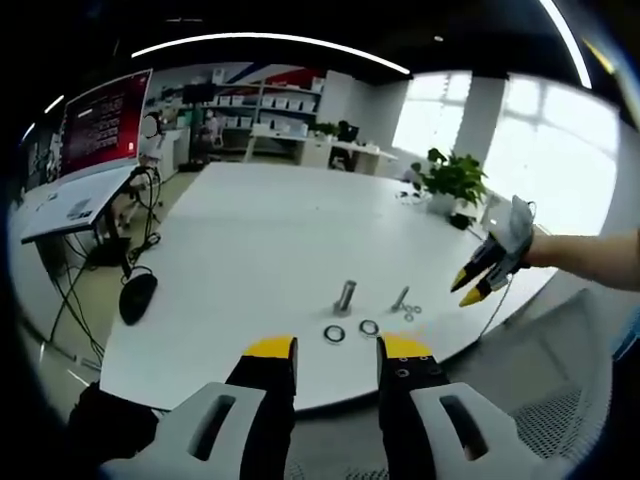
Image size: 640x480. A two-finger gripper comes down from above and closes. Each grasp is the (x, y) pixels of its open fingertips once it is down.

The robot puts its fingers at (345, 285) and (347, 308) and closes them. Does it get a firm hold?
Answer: Yes

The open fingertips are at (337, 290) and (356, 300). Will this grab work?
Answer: Yes

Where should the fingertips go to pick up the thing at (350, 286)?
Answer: [[335, 292], [356, 300]]

